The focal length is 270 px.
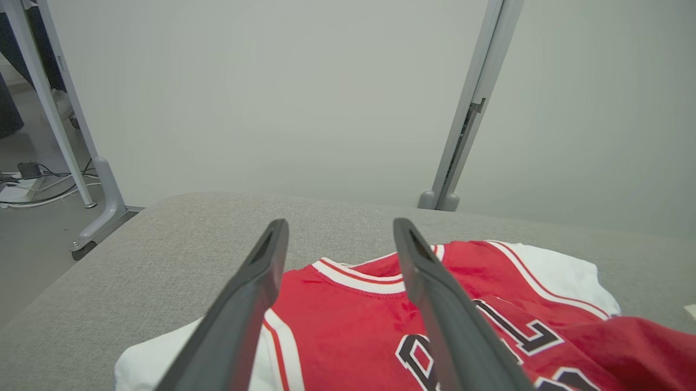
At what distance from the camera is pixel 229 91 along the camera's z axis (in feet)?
2.061

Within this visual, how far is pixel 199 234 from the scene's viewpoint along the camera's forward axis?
329 millimetres

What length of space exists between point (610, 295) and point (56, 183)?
1.684 m

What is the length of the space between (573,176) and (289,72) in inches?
31.44

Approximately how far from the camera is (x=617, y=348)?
163 millimetres

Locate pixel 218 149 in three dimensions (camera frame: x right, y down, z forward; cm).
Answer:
(-34.5, -15.7, 70.6)

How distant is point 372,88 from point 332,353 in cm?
58.7

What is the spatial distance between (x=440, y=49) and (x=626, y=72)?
442 mm

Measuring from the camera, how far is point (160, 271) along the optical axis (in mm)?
273

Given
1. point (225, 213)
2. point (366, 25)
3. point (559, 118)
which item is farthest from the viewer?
point (559, 118)

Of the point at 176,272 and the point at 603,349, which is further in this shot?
the point at 176,272

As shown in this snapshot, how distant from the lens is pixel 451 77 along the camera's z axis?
1.976 ft

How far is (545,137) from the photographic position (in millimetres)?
664

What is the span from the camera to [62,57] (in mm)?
582

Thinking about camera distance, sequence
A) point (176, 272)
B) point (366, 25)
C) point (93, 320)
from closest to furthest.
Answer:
point (93, 320)
point (176, 272)
point (366, 25)

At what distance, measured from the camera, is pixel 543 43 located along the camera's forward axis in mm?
556

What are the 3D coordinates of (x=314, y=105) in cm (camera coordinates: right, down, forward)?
(-8.1, -25.0, 64.2)

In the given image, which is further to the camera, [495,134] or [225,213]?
[495,134]

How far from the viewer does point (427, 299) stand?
75mm

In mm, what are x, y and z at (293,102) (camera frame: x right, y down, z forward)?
(-131, -255, 640)

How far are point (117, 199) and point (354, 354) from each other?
3.138 feet

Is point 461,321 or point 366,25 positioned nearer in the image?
point 461,321

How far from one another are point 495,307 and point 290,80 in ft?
1.987
